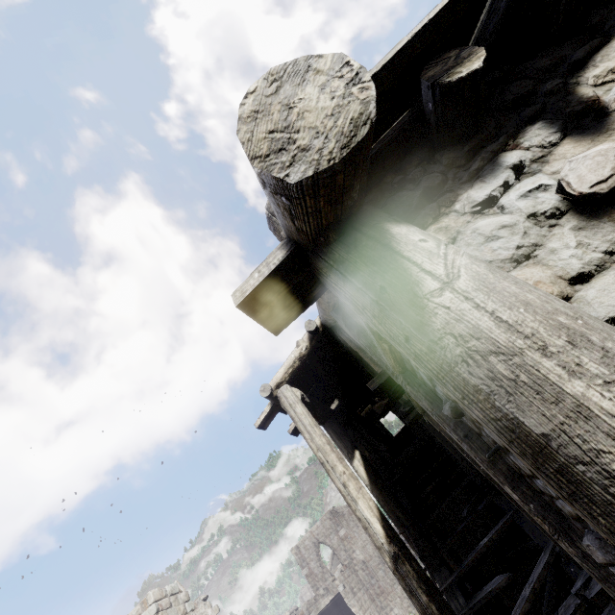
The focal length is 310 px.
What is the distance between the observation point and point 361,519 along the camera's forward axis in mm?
5348

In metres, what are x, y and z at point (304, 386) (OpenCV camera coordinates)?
(-0.10, 2.25, 8.73)

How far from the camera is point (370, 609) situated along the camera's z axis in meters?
26.1

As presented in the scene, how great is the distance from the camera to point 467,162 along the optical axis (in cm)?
173

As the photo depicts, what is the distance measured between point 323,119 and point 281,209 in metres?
0.42

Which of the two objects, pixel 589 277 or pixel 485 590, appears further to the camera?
pixel 485 590

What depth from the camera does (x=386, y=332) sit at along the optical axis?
4.90ft

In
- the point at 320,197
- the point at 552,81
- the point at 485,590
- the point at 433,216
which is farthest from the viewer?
the point at 485,590

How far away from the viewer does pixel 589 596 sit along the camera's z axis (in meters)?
3.47

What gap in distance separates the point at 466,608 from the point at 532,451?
6798 mm

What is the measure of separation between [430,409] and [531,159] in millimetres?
2584

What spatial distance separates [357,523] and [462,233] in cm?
3764

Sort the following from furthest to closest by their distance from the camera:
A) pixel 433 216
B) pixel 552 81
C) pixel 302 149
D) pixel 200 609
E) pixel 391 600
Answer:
pixel 391 600
pixel 200 609
pixel 552 81
pixel 433 216
pixel 302 149

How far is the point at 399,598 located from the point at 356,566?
4.17 meters

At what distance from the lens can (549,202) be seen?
142cm

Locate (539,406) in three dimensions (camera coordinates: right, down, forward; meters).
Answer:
(0.73, 0.31, 0.96)

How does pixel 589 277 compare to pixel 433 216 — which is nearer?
pixel 589 277

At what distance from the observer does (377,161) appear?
6.15 ft

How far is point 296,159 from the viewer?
1.13 metres

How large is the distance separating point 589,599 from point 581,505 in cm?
431

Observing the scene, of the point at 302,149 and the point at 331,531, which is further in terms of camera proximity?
the point at 331,531

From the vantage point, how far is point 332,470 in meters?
5.91

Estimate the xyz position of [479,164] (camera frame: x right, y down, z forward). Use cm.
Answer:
(94, -79, 169)
